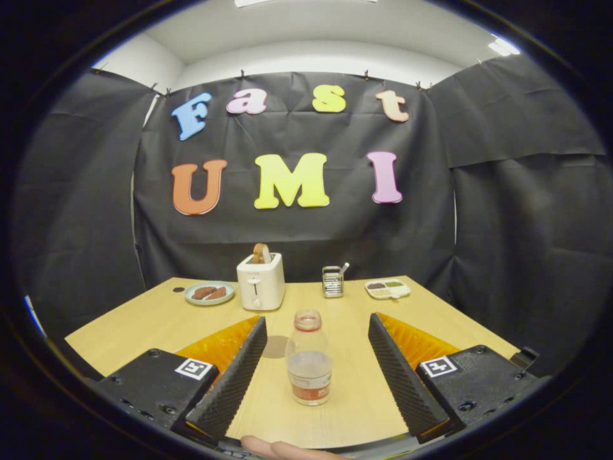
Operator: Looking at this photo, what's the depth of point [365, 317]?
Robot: It's roughly 52.2 cm from the lens.
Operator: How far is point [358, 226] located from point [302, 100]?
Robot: About 84.8 cm.
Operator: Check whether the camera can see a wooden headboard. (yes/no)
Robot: No
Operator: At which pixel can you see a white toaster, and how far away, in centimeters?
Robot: [261, 282], 59.3 cm
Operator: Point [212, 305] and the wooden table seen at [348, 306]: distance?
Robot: They're about 45.6 cm apart.
